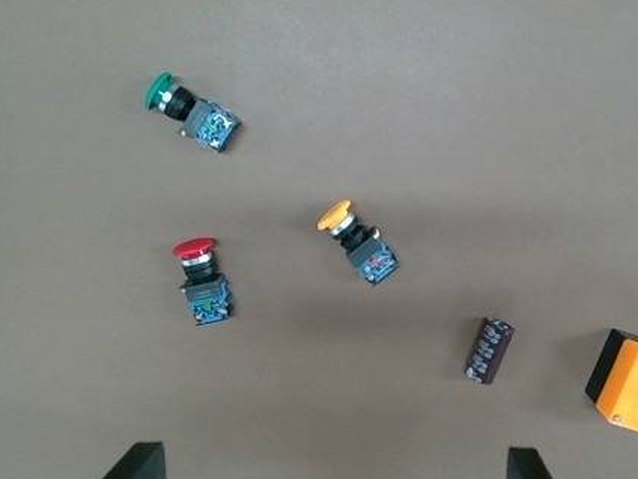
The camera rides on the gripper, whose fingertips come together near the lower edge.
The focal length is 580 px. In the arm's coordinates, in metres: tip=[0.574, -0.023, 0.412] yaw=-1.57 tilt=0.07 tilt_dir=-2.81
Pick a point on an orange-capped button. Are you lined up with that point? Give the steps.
Orange-capped button: pixel (357, 241)
Spot straight below the gripper: (354, 238)
Gap right in the picture ≈ 0.002 m
Gap up in the picture ≈ -0.003 m
Picture right, in the arm's axes = (cos(yaw), sin(yaw)) = (cos(-1.57), sin(-1.57)) = (0.001, -1.000)
Picture up, in the arm's axes = (-sin(yaw), cos(yaw)) = (1.000, 0.001)
Move = gap right × picture right + gap up × picture up = 0.002 × (0.001, -1.000) + (-0.003) × (1.000, 0.001) = (-0.003, -0.002) m
Goal = tip + move = (0.574, -0.023) + (-0.003, -0.002) = (0.571, -0.025) m
Length of the move = √((-0.003)² + (-0.002)²) = 0.004 m
Lined up (within 0.02 m)? 0.004 < 0.02, so yes
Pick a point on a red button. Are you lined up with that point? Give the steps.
Red button: pixel (199, 279)
Spot straight below the gripper: (354, 238)
Gap right in the picture ≈ -0.148 m
Gap up in the picture ≈ -0.037 m
Picture right, in the arm's axes = (cos(yaw), sin(yaw)) = (cos(-1.57), sin(-1.57)) = (0.001, -1.000)
Picture up, in the arm's axes = (-sin(yaw), cos(yaw)) = (1.000, 0.001)
Move = gap right × picture right + gap up × picture up = -0.148 × (0.001, -1.000) + (-0.037) × (1.000, 0.001) = (-0.037, 0.148) m
Goal = tip + move = (0.574, -0.023) + (-0.037, 0.148) = (0.537, 0.125) m
Length of the move = √((-0.037)² + 0.148²) = 0.153 m
Lined up (within 0.02 m)? 0.153 ≥ 0.02, so no
